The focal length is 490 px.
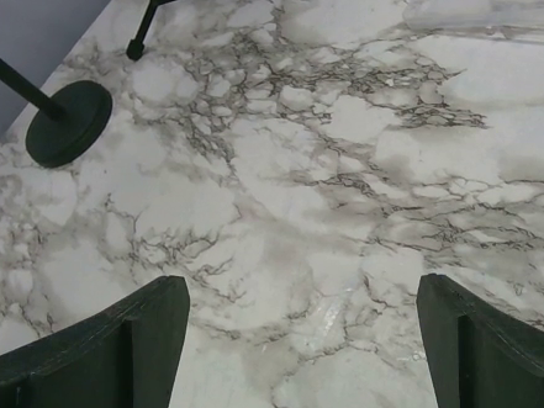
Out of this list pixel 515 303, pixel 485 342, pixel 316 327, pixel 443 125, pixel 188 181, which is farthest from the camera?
pixel 188 181

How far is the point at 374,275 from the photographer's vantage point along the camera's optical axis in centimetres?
30.6

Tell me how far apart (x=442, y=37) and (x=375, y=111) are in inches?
3.24

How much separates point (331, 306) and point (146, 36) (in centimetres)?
42.4

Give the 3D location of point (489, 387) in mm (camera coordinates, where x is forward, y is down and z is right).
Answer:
(85, 34, 40)

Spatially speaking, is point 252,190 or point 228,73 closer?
point 252,190

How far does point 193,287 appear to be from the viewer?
371 millimetres

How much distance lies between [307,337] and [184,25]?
1.318ft

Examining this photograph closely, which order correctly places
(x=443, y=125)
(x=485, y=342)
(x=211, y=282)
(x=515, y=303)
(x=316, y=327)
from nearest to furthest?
1. (x=485, y=342)
2. (x=515, y=303)
3. (x=316, y=327)
4. (x=443, y=125)
5. (x=211, y=282)

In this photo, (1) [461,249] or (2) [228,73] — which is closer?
(1) [461,249]

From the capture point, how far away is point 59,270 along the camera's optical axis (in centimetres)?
45.3

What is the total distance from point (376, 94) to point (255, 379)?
0.231m

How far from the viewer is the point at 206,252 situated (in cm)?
38.2

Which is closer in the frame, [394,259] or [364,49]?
[394,259]

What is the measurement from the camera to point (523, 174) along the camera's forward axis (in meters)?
0.291

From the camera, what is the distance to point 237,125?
1.440 feet

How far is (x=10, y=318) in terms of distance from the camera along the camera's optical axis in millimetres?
452

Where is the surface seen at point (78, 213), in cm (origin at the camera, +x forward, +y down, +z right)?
(48.2, 1.0, -18.4)

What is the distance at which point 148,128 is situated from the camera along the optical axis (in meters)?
0.496

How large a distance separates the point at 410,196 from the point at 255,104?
0.181m

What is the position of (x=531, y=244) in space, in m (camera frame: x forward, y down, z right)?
(0.268, 0.024, 0.151)

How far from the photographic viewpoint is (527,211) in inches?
10.99

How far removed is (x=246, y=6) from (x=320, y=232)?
0.983 feet
